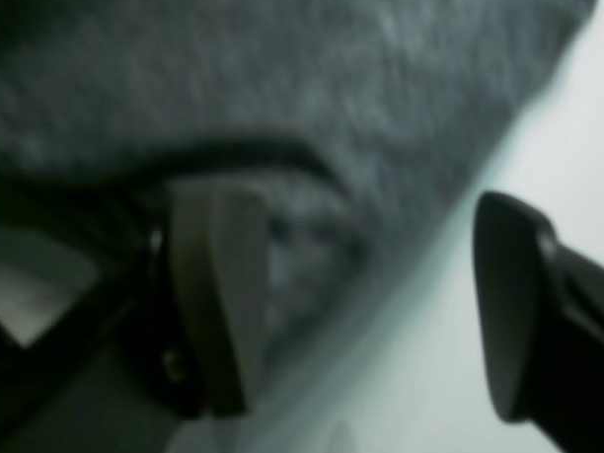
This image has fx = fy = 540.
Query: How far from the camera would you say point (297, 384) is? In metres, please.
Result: That's 0.179 metres.
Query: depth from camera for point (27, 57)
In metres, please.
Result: 0.168 metres.
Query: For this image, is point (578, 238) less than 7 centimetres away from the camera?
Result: No
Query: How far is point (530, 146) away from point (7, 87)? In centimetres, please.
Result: Somewhere around 17.1 centimetres.
